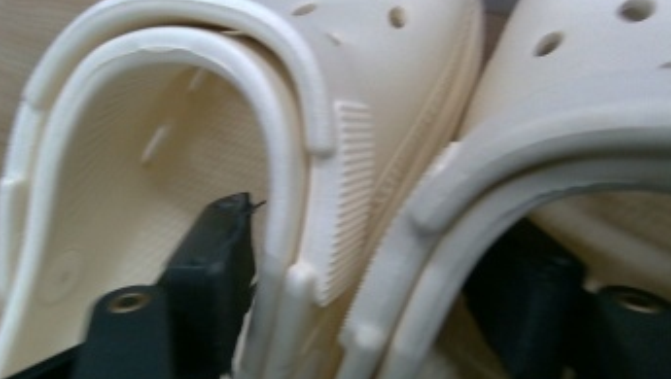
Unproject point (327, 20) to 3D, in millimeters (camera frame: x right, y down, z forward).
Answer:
(-2, -42, 106)

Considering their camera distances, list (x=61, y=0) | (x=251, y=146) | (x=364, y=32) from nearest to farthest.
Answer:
(x=364, y=32), (x=251, y=146), (x=61, y=0)

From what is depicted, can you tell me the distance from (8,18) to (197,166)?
216 mm

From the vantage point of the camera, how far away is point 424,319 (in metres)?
0.070

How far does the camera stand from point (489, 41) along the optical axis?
18.8cm

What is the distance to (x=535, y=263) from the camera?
70 millimetres

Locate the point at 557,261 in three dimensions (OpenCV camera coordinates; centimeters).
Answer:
(3.6, 1.2, 7.0)

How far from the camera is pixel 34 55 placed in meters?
0.257

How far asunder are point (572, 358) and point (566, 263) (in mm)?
16

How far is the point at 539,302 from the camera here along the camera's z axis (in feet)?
0.224

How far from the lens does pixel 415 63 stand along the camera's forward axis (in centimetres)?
11.3

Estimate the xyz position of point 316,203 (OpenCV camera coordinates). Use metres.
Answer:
(-0.004, 0.003, 0.081)

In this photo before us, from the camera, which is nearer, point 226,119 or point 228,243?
point 228,243

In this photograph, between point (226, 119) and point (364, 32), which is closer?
point (364, 32)

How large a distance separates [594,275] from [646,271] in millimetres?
15

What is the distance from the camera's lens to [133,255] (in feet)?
0.550

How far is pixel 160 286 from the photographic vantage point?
7.1cm

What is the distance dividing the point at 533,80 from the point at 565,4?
1.9 centimetres

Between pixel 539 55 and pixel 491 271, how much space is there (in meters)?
0.047

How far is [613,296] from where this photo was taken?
0.066 meters

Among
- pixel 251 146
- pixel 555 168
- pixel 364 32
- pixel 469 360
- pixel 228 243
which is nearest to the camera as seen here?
pixel 555 168

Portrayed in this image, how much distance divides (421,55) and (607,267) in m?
0.091

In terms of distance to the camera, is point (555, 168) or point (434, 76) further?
point (434, 76)
